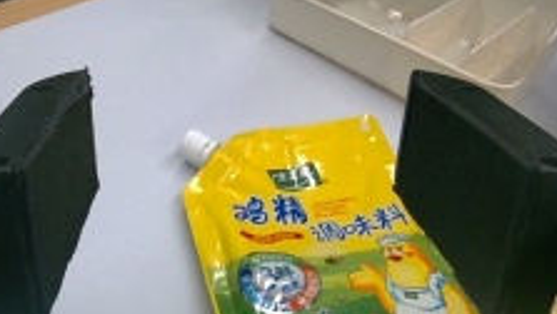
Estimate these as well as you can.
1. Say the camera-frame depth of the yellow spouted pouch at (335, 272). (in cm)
It's about 28.9 centimeters away.
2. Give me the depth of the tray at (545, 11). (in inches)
Roughly 18.4 inches.
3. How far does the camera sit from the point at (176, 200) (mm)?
Around 330 millimeters.
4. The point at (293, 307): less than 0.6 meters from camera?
yes
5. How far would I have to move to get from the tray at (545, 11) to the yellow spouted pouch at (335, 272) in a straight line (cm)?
31.7 centimeters or so.
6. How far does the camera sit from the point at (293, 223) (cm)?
I'd estimate 32.5 centimeters.
